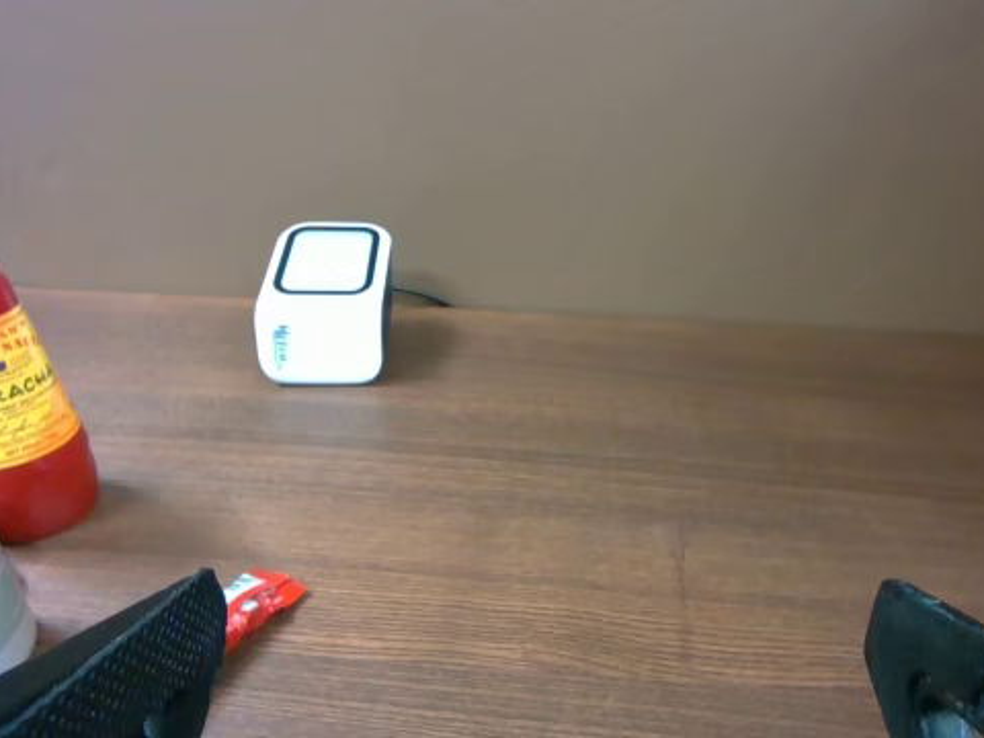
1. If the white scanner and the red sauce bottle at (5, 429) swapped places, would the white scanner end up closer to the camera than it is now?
yes
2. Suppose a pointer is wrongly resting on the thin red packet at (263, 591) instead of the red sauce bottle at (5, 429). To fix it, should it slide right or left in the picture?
left
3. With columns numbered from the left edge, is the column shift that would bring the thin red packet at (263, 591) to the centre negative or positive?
positive
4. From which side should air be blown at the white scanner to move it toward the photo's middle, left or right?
left
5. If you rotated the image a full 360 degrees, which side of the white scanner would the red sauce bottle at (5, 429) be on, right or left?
left
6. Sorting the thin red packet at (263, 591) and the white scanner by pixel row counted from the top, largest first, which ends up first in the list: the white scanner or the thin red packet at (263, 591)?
the thin red packet
